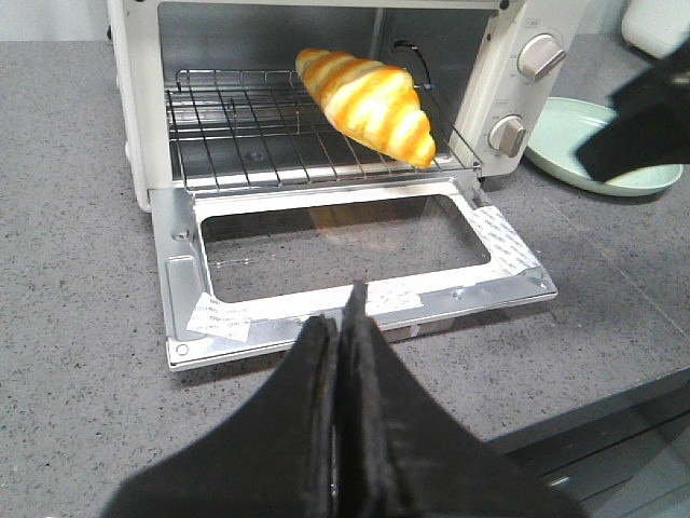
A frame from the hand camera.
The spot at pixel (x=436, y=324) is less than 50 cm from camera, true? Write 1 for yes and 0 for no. 1
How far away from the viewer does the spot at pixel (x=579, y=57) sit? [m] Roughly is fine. 0.89 m
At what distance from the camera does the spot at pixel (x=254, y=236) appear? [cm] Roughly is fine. 45 cm
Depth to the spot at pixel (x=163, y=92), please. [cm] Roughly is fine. 36 cm
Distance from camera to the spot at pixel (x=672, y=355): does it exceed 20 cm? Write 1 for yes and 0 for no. 1
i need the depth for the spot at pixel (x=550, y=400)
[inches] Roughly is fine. 15 in
